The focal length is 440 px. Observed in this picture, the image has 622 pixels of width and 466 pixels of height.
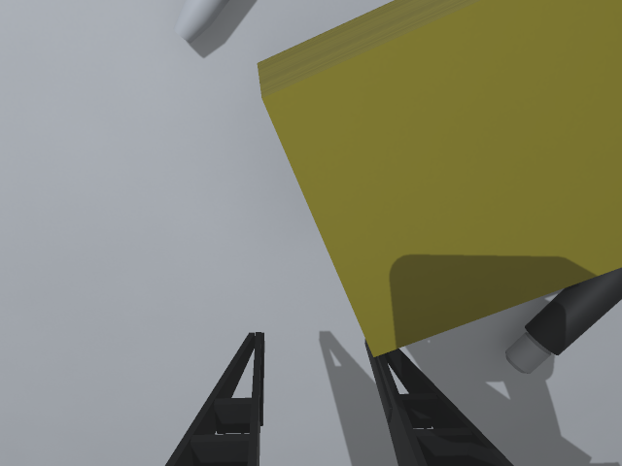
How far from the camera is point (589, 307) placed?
0.16 m

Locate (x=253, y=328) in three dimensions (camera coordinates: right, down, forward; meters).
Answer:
(-0.022, 0.036, 0.161)

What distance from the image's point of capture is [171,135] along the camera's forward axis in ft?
0.41

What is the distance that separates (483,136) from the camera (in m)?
0.08

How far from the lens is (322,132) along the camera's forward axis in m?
0.07

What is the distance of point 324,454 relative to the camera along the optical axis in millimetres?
198

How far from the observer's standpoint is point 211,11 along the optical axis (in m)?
0.11

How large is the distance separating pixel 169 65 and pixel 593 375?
206 millimetres

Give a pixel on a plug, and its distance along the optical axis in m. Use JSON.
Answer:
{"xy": [569, 317], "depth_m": 0.160}

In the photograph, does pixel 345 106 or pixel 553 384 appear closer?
pixel 345 106

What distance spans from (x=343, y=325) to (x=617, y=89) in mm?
115

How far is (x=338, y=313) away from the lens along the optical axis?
163mm

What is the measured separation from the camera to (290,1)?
0.12 metres

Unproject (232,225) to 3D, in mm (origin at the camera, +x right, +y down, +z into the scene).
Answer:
(-26, -2, 142)

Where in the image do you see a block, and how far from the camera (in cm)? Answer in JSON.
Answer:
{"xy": [467, 153], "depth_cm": 7.7}

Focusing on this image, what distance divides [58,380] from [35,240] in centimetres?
6.0

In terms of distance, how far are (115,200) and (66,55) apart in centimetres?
4.3
